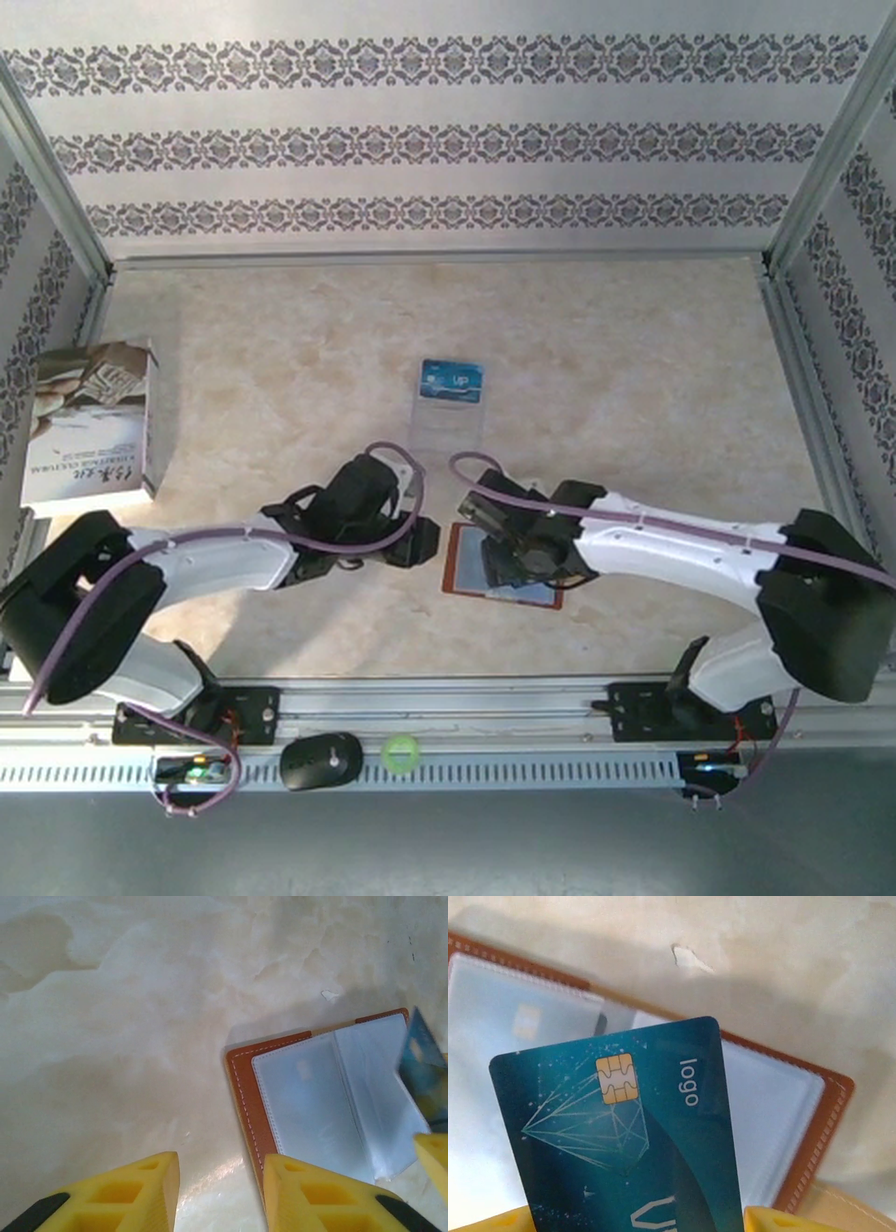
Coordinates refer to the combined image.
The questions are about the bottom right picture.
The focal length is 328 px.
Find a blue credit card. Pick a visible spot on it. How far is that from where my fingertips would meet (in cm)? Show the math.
Where the fingertips would meet: at (646, 1222), depth ≈ 9.3 cm
Blue credit card: at (627, 1170), depth ≈ 8.1 cm
Forward = object depth - fingertip depth = 8.1 - 9.3 = -1.2 cm
Right of the fingertips ≈ -0.5 cm
Down from the fingertips ≈ -1.8 cm
Straight-line distance = sqrt(forward^2 + right^2 + down^2) = sqrt((-1.2)^2 + (-0.5)^2 + (-1.8)^2) = 2.2 cm
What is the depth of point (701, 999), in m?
0.117
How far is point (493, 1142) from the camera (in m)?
0.125
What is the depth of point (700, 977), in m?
0.116
